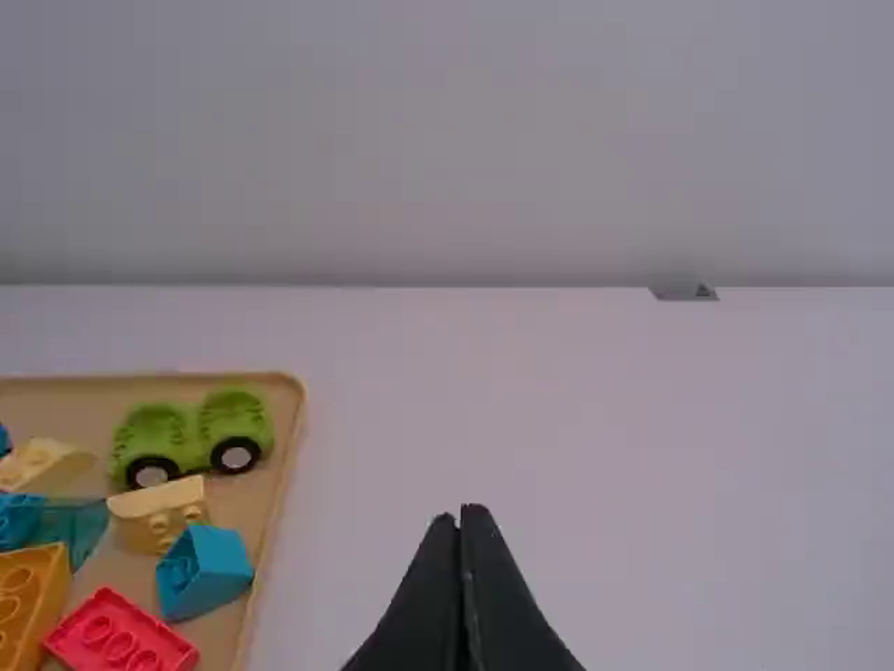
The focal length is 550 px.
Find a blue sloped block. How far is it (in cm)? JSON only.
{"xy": [206, 569], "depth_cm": 25.8}
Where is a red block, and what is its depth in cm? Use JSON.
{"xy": [122, 636], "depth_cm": 24.5}
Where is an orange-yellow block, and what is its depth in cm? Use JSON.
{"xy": [28, 601], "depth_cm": 25.2}
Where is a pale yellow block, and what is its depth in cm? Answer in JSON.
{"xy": [159, 513], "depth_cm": 28.2}
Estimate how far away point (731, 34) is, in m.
0.477
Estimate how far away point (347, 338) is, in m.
0.481
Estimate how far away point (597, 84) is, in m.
0.495
